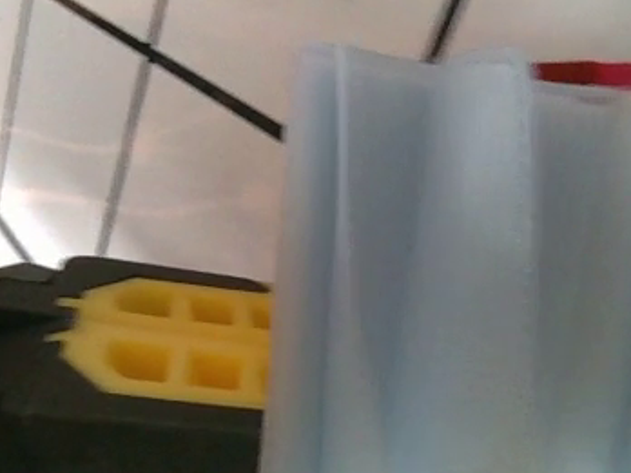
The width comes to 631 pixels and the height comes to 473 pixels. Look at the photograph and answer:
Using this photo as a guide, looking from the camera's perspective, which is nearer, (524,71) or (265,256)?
(524,71)

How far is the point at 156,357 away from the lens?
0.109 meters

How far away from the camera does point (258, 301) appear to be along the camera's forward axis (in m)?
0.132

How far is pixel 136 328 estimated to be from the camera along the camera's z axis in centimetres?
11.3

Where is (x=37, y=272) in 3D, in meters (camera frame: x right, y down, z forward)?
(-0.051, 0.007, 0.127)

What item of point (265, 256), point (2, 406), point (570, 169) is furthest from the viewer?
point (265, 256)

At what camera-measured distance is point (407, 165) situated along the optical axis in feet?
0.442

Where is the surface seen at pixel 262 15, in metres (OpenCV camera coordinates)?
(-0.013, -0.053, 0.176)

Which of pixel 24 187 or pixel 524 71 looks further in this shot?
pixel 24 187

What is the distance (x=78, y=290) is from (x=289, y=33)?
0.265 feet

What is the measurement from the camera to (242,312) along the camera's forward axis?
0.416ft

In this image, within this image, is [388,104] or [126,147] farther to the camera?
[126,147]

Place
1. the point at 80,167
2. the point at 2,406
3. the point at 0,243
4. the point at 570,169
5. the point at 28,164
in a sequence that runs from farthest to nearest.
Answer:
1. the point at 0,243
2. the point at 28,164
3. the point at 80,167
4. the point at 570,169
5. the point at 2,406

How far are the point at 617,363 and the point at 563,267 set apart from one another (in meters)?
0.017

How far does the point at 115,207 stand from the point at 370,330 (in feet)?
0.414

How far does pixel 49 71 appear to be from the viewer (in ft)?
0.868

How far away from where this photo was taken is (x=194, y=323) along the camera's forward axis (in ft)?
0.393

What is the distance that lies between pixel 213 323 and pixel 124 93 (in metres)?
0.121

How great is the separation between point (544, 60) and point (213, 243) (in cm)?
9.6

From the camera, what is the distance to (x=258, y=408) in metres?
0.100

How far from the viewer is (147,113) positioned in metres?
0.213

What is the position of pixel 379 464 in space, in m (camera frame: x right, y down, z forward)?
(0.010, 0.037, 0.115)

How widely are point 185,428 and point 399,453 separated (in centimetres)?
4.5
